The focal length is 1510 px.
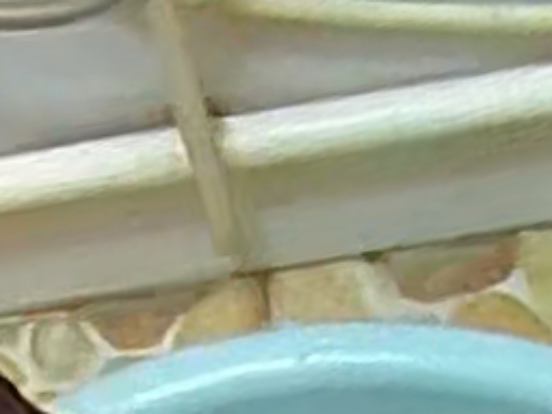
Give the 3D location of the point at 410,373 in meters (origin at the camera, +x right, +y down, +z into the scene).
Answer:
(0.049, 0.061, 0.552)

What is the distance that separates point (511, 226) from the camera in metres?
0.983

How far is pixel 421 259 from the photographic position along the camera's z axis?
98.3cm

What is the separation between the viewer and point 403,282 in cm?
97.9

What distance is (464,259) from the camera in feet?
3.210

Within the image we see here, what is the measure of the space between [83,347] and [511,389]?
0.470 m

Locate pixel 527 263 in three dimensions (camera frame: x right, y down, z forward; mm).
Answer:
(162, 36, 964)

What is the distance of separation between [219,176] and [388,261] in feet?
0.827

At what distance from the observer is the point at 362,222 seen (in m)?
0.981

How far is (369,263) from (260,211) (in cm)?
7.9

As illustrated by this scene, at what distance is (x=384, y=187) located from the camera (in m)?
0.980

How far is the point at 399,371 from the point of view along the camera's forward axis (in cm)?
55.6

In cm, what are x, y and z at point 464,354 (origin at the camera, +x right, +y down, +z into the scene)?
(7.1, 5.6, 56.6)

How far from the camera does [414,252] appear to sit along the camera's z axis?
0.985 metres

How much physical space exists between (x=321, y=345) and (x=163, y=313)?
0.396 m

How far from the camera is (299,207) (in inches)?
38.28
